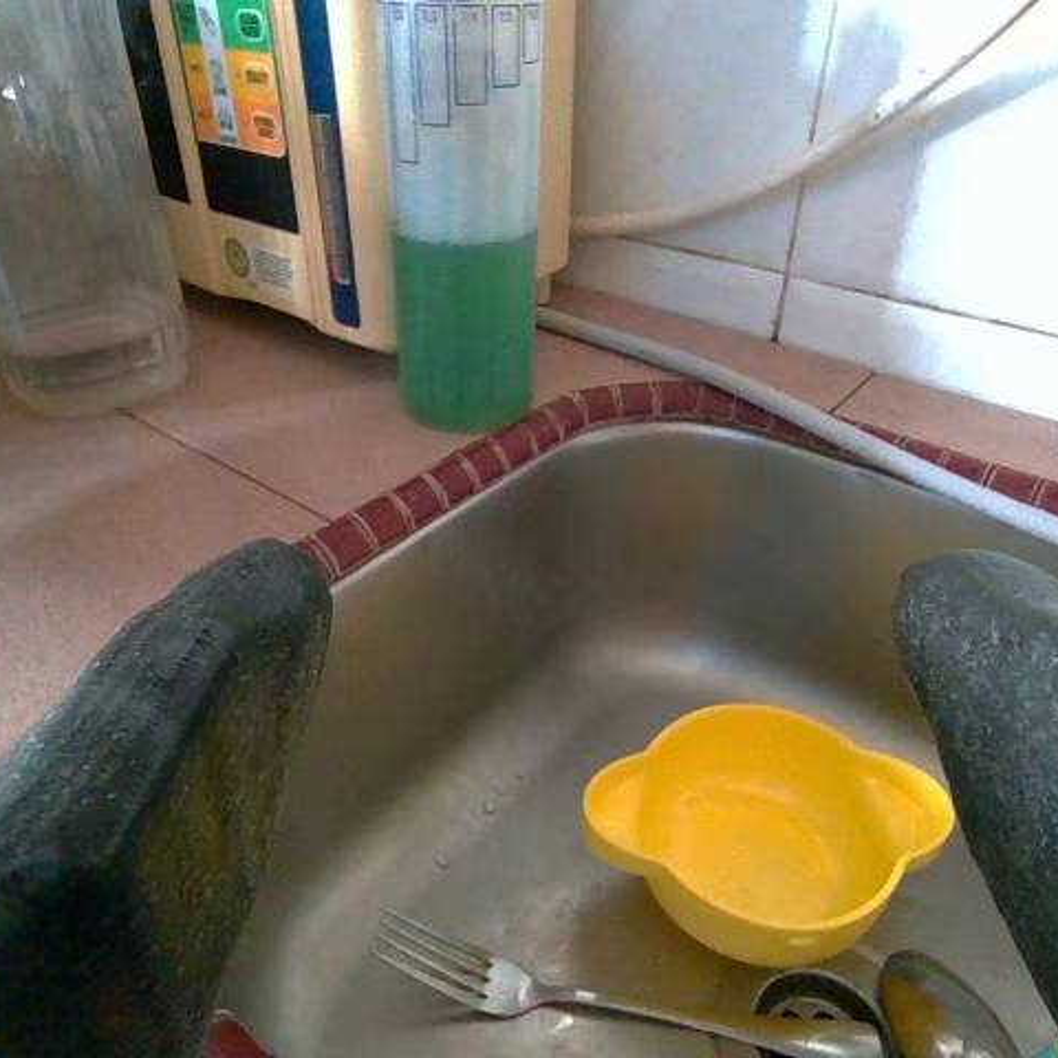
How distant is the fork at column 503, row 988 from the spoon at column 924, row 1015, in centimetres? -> approx. 15.7 cm
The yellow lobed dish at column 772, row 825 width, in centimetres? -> approx. 10.7 cm
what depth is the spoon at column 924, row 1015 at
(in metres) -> approx. 0.327 m
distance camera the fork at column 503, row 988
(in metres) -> approx. 0.339 m
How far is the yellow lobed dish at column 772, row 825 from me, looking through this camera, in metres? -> approx. 0.378 m
